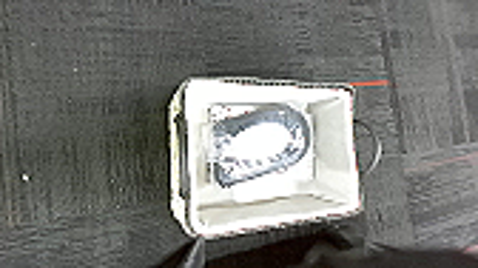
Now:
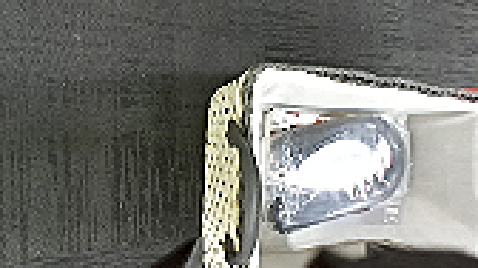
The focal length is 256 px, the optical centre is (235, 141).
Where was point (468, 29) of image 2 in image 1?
[364, 39]
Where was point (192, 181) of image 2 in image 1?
[161, 160]
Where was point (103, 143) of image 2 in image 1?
[98, 139]
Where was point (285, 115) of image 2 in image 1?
[222, 109]
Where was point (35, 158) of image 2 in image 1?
[53, 152]
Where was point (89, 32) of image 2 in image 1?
[83, 66]
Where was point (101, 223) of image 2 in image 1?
[100, 193]
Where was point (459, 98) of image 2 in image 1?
[328, 88]
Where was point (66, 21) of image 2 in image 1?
[67, 60]
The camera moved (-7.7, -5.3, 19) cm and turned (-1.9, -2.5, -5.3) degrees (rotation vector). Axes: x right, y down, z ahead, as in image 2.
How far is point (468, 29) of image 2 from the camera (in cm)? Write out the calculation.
In image 1: (364, 39)
Lens distortion: small
Corrected for the turn = (364, 39) rotated by (1.9, 2.5, 5.3) degrees = (390, 40)
Parallax in x = 390 − 468 = -78 px
Pixels from centre = 390 − 235 = 155 px
Depth = (focal length × move right − pixels from centre × move ahead) / parallax = (256 × (-7.7) − 155 × 19) / (-78) = (-1971.2 − 2945) / (-78) = -4916.2 / (-78) = 63.0 cm
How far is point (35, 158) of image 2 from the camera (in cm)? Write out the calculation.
In image 1: (53, 152)
Lens distortion: small
Corrected for the turn = (53, 152) rotated by (1.9, 2.5, 5.3) degrees = (69, 127)
Parallax in x = 69 − 35 = 34 px
Pixels from centre = 69 − 235 = -166 px
Depth = (focal length × move right − pixels from centre × move ahead) / parallax = (256 × (-7.7) − (-166) × 19) / 34 = (-1971.2 − (-3154)) / 34 = 1182.8 / 34 = 34.8 cm
